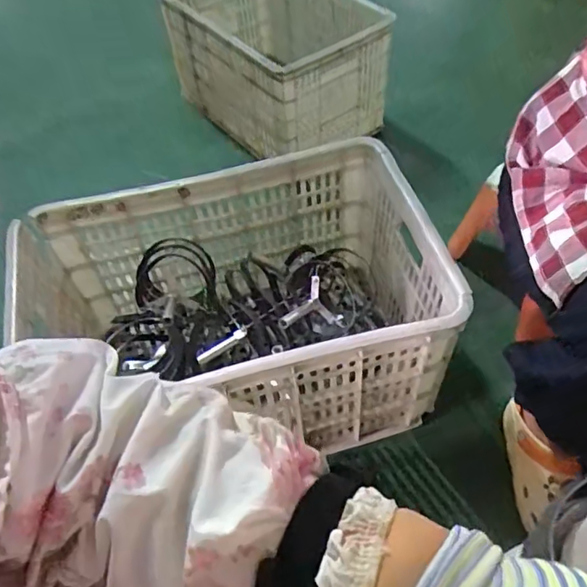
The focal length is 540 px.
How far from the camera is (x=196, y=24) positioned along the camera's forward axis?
1066 millimetres

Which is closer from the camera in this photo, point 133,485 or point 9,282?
point 133,485

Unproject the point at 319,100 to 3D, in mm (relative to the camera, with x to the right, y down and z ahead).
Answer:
(49, -370, 1042)

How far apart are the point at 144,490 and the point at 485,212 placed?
82.3 cm

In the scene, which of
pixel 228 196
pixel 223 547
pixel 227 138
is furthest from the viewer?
pixel 227 138

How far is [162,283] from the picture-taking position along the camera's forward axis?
2.924 ft

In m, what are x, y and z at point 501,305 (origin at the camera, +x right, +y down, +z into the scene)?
(0.384, 0.022, 0.996)

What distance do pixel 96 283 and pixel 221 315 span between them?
0.726ft

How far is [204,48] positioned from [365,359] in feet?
2.665

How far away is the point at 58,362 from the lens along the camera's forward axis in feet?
0.909

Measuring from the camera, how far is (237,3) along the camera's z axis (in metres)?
1.248

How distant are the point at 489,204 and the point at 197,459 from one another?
2.614ft

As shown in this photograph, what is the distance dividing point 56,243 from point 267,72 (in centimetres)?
47.6

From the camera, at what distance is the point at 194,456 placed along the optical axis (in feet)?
0.889

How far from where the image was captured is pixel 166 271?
870 mm

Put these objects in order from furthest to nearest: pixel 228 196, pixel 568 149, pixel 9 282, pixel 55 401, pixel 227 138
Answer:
pixel 227 138
pixel 228 196
pixel 9 282
pixel 568 149
pixel 55 401

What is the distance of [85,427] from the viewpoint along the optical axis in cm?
27.1

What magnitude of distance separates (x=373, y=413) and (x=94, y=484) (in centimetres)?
55.1

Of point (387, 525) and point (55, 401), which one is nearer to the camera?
point (387, 525)

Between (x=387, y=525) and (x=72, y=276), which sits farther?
(x=72, y=276)

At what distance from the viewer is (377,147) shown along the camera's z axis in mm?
750

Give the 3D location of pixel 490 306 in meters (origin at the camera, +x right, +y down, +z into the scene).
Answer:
(0.368, 0.025, 1.008)

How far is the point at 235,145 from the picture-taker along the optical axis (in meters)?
1.519
